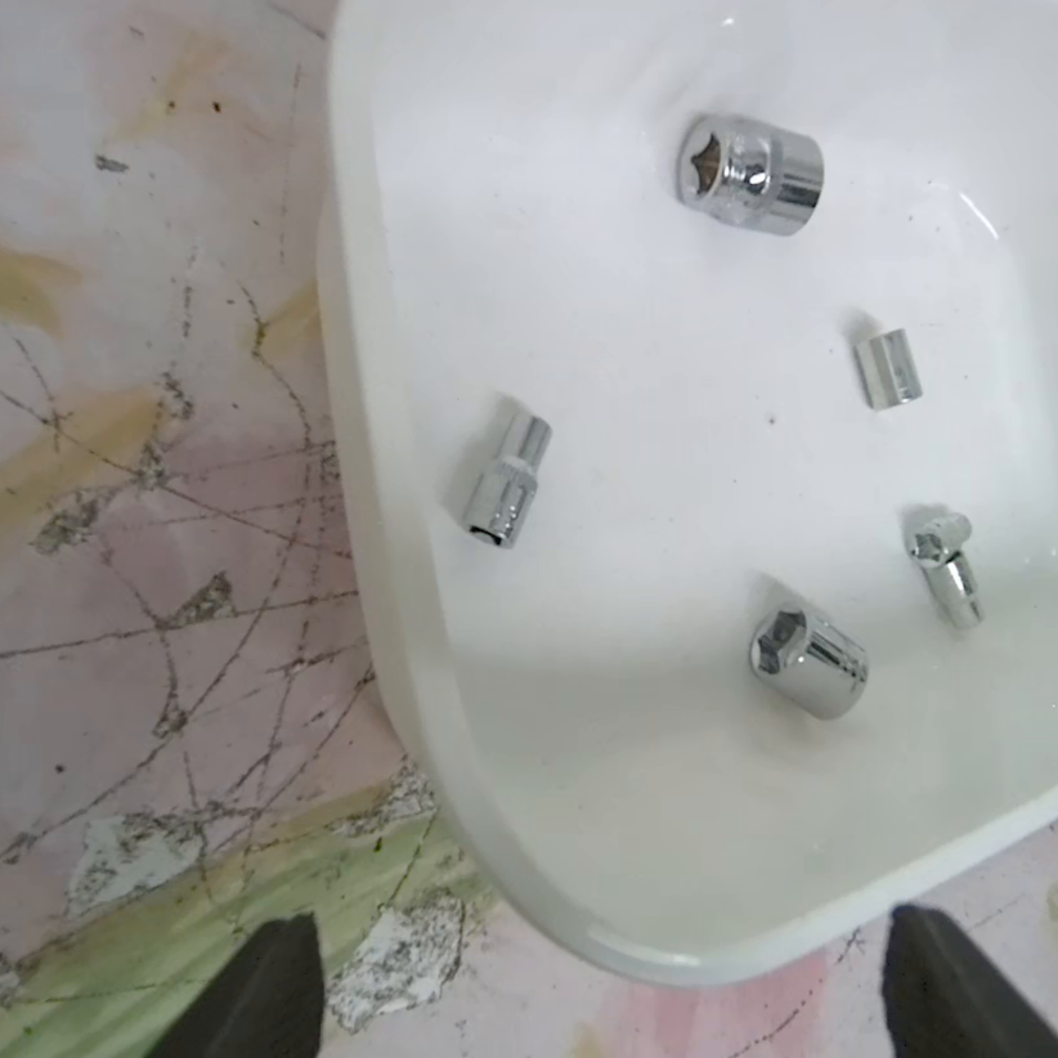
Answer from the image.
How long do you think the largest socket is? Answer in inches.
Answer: 1.5 inches.
